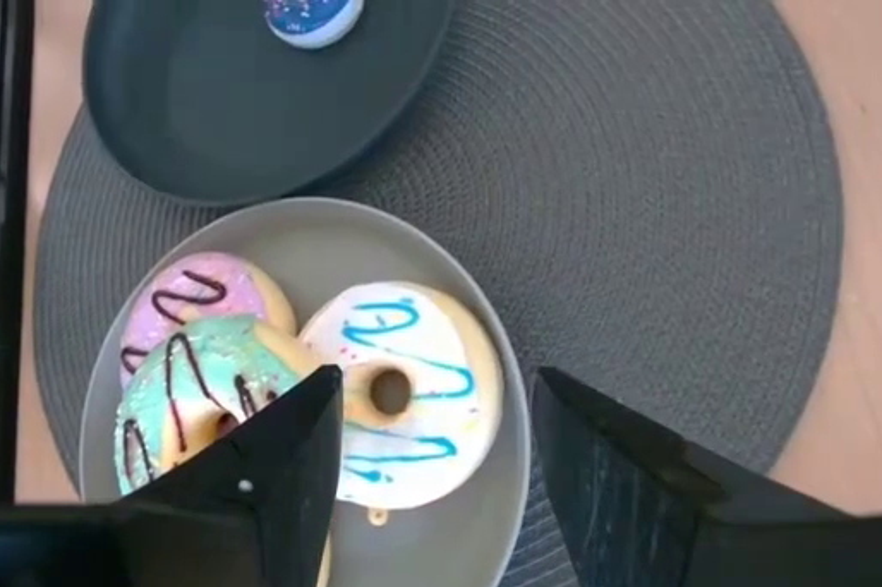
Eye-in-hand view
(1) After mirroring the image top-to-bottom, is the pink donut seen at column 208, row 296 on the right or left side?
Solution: left
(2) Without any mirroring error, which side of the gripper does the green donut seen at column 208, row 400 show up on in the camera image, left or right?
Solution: left
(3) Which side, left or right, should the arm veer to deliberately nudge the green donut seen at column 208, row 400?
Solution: left
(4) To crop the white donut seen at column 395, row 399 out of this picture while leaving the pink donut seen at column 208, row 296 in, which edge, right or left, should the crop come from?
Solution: right
